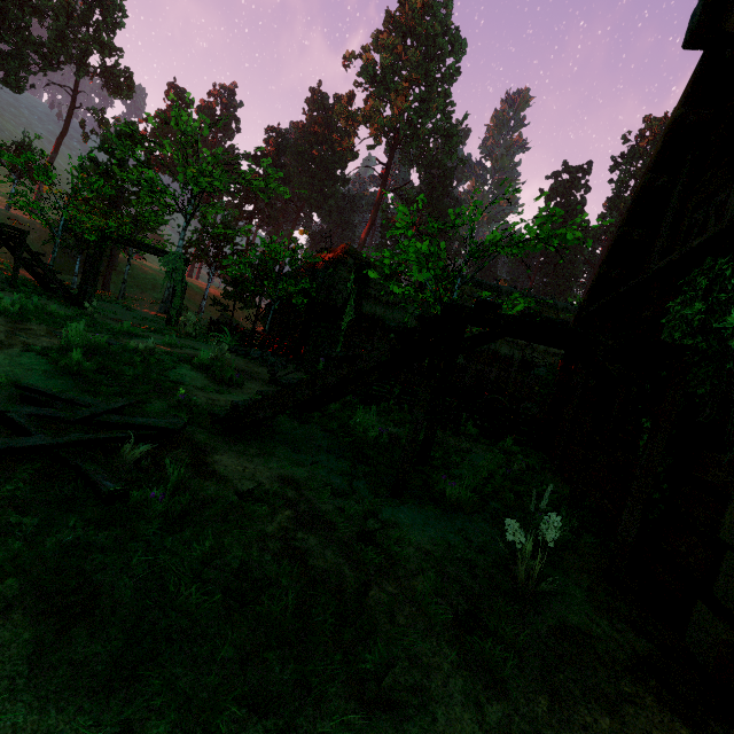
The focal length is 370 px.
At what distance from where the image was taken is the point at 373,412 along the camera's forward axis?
5.45 metres

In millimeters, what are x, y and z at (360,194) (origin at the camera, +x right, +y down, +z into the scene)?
(-1162, -31805, 67625)

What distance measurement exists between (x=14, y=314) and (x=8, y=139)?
8737 centimetres

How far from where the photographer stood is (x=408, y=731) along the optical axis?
181 cm

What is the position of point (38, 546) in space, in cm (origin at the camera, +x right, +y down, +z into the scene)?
(-197, 108, 220)

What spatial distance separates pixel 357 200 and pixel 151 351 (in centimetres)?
6332

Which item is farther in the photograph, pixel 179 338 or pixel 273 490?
pixel 179 338

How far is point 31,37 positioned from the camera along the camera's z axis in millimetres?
35375

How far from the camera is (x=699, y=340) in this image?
3.76 m

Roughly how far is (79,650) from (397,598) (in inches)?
70.1

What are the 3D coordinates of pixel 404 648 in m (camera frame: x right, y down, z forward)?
(0.22, 1.68, 2.19)

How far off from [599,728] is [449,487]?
2293 millimetres

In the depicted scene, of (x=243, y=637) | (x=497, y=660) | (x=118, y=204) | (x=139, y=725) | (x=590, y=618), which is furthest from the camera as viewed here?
(x=118, y=204)

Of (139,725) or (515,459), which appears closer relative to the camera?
(139,725)

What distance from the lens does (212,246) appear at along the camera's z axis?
127 ft

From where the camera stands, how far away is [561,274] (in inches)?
2131

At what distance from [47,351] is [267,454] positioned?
16.0 feet

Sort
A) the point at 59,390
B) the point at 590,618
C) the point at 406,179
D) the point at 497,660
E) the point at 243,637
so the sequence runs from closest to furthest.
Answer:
the point at 243,637 < the point at 497,660 < the point at 590,618 < the point at 59,390 < the point at 406,179

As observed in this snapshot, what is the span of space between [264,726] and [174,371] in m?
6.46

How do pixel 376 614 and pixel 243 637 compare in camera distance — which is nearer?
pixel 243 637

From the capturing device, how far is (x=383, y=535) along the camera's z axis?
3168 millimetres

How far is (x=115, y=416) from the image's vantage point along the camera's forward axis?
3.87m

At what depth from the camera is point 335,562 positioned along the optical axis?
2688 millimetres
